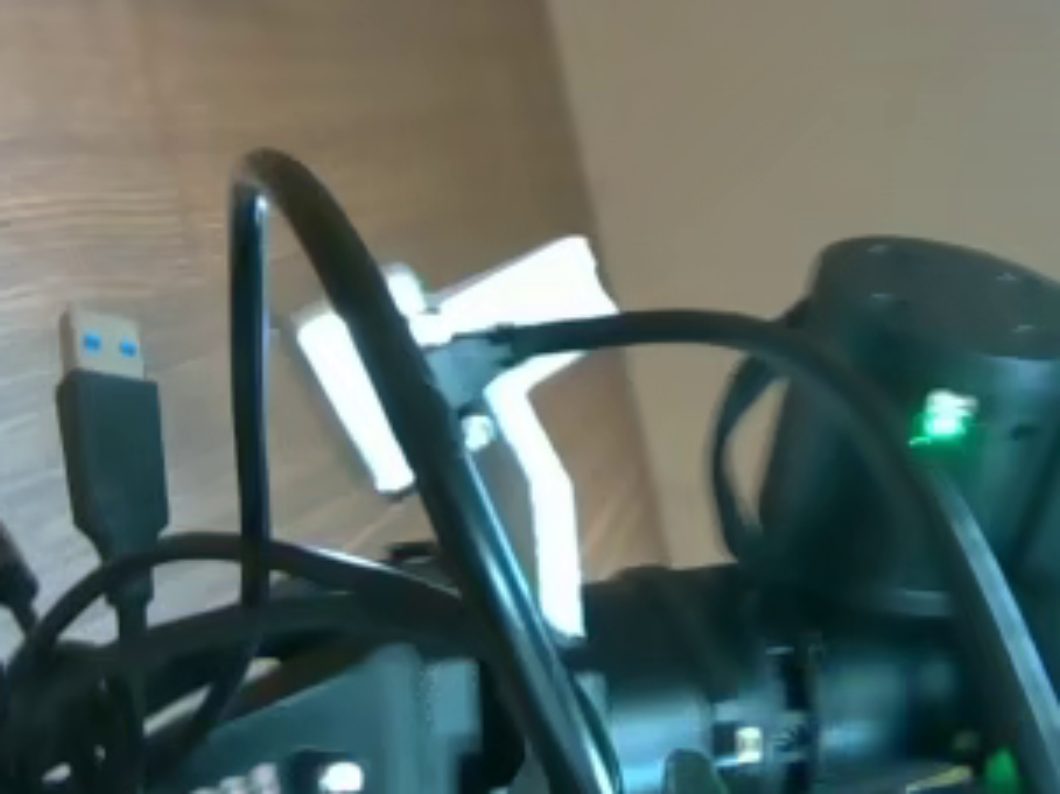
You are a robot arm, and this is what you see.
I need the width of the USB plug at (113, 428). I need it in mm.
16 millimetres.
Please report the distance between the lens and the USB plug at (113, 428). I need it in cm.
19.3 centimetres.
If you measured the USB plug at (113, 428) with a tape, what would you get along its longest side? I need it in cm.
4.2 centimetres.
